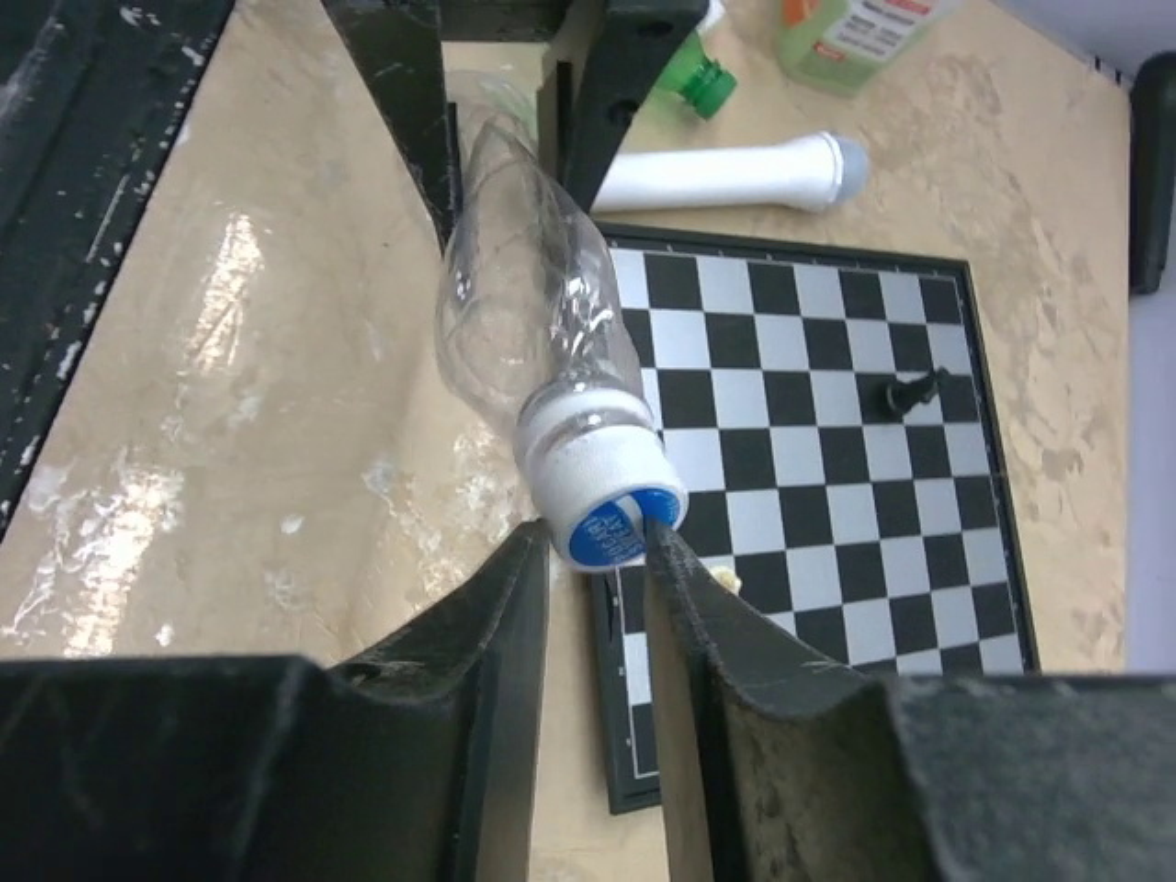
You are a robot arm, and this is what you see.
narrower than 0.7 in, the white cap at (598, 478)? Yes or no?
no

